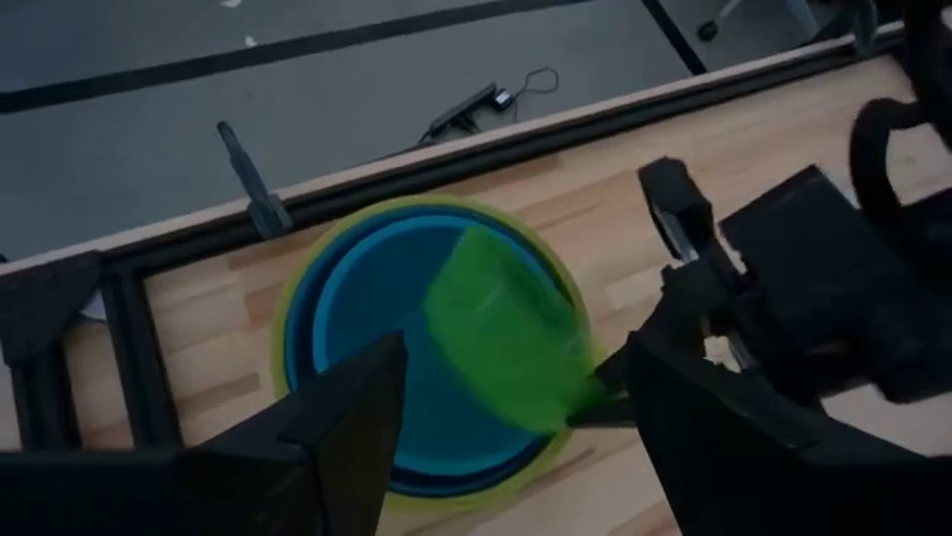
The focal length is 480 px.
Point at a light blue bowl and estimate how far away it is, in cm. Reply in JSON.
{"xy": [380, 298], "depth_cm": 29.1}
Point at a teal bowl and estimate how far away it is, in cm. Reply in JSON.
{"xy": [444, 398], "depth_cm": 27.6}
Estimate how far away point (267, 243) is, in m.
0.373
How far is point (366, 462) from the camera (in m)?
0.080
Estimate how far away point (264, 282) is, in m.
0.363
